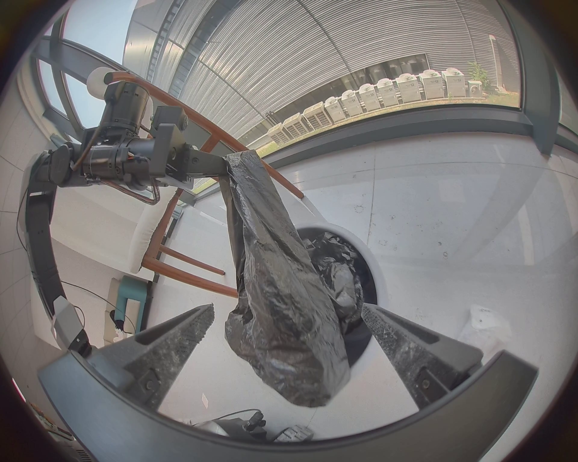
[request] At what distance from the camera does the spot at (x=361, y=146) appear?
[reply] about 53.2 cm
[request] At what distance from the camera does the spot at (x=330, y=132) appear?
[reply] about 60.1 cm
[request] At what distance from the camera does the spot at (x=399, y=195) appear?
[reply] about 38.0 cm
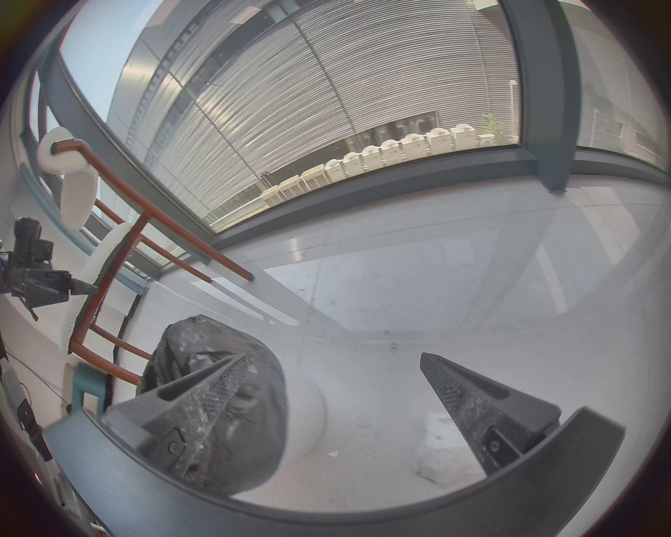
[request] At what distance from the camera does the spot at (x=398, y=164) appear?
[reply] about 49.0 cm
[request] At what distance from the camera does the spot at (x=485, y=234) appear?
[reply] about 31.5 cm
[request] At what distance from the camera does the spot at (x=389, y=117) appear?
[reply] about 38.8 cm
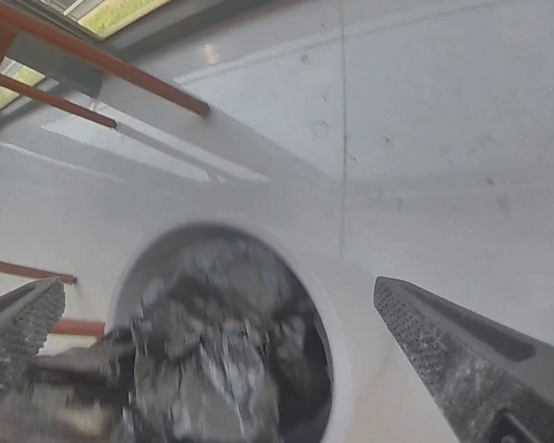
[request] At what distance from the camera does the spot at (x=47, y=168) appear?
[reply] about 97.7 cm
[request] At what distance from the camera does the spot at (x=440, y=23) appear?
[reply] about 39.4 cm
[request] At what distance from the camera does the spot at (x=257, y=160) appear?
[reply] about 52.8 cm
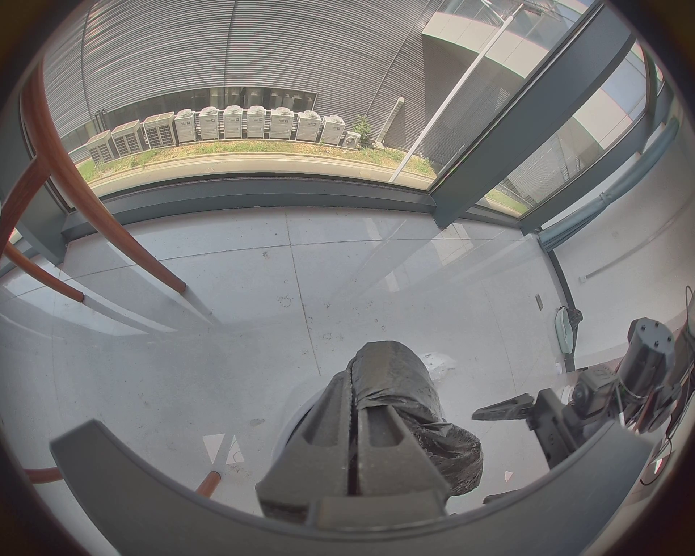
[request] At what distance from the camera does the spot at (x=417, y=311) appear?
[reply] about 56.2 cm
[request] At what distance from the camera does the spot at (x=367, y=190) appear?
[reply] about 62.4 cm
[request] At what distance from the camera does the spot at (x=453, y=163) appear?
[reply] about 63.6 cm
